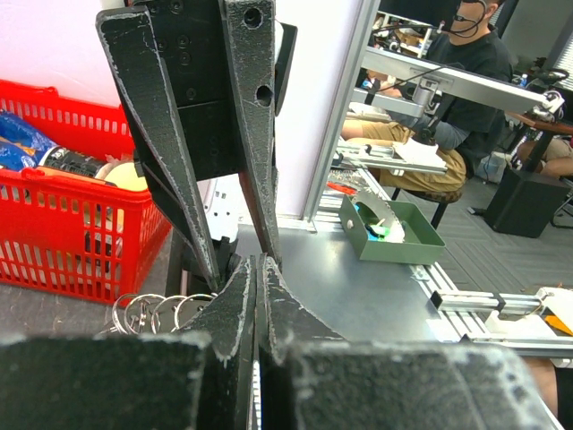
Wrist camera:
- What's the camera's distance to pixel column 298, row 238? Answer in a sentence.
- It's roughly 90.4 centimetres from the lens.
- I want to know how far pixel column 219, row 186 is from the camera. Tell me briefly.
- About 56.7 centimetres.
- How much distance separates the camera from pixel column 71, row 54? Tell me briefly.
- About 70.1 centimetres from the camera.
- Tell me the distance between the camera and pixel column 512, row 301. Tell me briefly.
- About 82.7 centimetres.
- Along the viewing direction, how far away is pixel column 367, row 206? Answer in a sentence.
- I'd estimate 99.7 centimetres.
